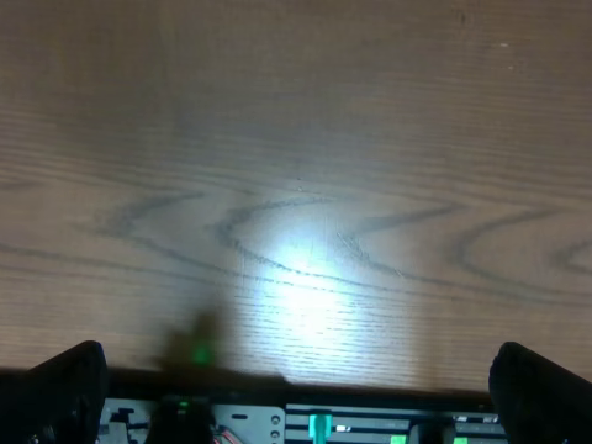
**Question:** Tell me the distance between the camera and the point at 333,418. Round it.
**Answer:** The depth is 0.41 m.

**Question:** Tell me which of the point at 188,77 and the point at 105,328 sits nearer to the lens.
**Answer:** The point at 188,77 is closer.

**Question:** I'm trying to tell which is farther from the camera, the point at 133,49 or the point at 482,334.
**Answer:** My answer is the point at 482,334.

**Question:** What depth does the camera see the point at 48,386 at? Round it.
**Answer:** The point at 48,386 sits about 0.08 m away.

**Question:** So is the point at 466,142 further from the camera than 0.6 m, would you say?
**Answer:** No

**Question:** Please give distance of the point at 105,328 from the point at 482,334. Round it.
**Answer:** approx 0.37 m

